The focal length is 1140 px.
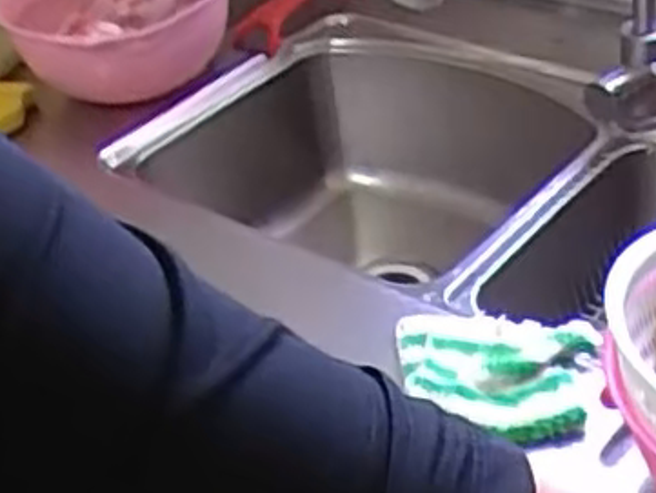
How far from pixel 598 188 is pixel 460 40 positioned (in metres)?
0.252

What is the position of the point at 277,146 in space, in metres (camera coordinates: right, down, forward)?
(-0.061, -0.120, 1.373)

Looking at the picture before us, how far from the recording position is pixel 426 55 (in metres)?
1.308

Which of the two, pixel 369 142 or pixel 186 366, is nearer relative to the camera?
pixel 186 366

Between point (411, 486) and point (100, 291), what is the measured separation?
0.285ft

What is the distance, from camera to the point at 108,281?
10.28 inches

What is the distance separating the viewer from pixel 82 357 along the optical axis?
26.3 centimetres

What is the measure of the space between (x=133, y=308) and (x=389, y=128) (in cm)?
112.5

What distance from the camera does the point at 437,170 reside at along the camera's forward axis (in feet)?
4.466

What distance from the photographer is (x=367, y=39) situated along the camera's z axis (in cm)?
133.6

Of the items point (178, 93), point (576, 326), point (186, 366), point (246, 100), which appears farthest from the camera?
point (246, 100)

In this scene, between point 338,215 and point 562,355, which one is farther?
point 338,215

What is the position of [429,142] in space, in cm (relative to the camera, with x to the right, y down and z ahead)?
(12.1, -12.3, 134.8)

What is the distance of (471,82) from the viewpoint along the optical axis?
128.6 centimetres

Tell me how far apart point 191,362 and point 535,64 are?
99.7 centimetres

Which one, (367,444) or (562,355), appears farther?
(562,355)

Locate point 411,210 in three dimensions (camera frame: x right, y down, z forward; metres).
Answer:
(0.104, -0.045, 1.403)

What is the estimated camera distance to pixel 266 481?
0.275 metres

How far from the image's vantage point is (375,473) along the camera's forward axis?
10.77 inches

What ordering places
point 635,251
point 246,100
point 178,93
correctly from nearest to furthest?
point 635,251 < point 178,93 < point 246,100

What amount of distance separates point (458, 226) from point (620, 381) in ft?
2.442

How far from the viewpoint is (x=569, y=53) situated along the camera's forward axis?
4.195ft
